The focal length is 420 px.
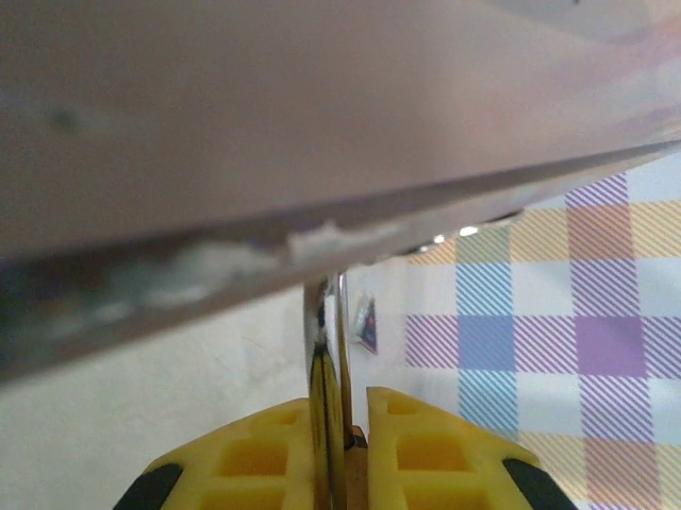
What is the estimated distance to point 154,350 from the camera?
0.535 feet

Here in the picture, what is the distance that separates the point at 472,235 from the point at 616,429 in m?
0.36

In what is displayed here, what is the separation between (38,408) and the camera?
12.0 cm

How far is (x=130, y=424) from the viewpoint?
0.494ft

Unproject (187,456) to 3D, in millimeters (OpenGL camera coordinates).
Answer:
(-23, -31, -65)

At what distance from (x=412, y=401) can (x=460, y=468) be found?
0.052ft

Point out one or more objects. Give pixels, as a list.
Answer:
- padlock (321, 352)

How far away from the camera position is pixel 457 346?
69.3cm

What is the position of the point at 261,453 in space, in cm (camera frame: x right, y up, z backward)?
(-1.3, -3.5, -7.3)

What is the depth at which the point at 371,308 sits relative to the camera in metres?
0.43

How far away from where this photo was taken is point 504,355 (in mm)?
667

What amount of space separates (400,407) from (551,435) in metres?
0.67

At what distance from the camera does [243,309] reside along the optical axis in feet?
0.73

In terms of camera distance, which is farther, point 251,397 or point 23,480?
point 251,397

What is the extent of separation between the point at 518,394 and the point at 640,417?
6.31 inches

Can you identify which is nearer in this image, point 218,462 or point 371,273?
point 218,462

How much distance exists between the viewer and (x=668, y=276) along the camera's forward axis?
613 mm
